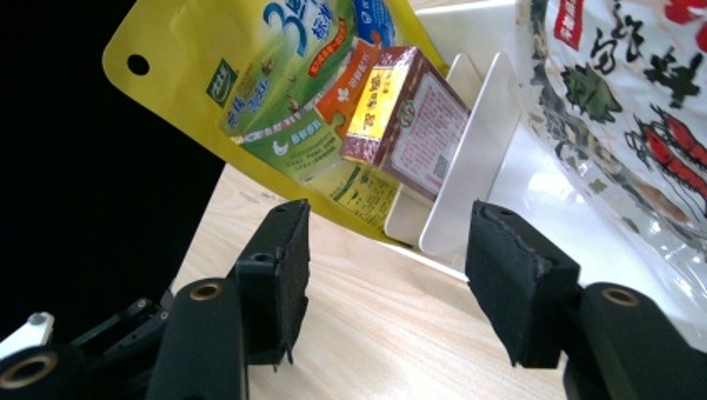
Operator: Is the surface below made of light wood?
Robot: Yes, it has a light wood-grain look.
Operator: Where along the depth axis is the spot at column 512, row 369, counting from the camera? Use millimeters. Tell me briefly.
Robot: It's 210 millimetres away.
Operator: Please tell me the depth of the thin white divider @ column 467, row 175 as seen from the camera. Use millimeters. Tell me briefly.
Robot: The depth is 223 millimetres.
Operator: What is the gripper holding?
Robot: The gripper isn't holding anything; its jaws are open and empty.
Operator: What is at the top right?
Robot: It is a shiny, clear plastic package printed with Chinese characters and red chillies.
Operator: What's the camera's distance to the yellow pouch @ column 274, row 92? Use millimeters. Tell me briefly.
Robot: Its depth is about 162 millimetres.
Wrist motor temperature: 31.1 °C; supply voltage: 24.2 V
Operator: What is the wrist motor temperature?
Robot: 31.1 °C
